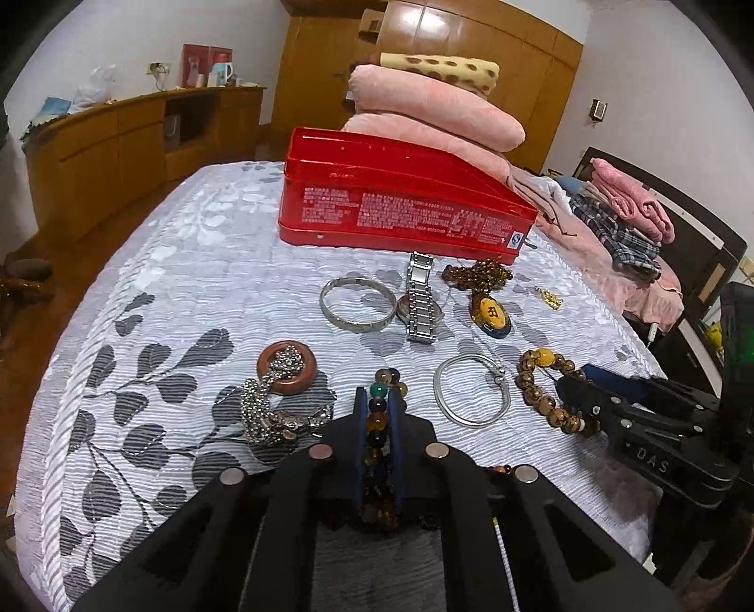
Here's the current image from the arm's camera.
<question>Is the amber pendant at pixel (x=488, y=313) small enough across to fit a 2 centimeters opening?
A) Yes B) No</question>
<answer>B</answer>
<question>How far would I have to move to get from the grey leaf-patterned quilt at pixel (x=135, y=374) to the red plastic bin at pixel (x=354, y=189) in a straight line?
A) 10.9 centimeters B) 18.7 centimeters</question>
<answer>B</answer>
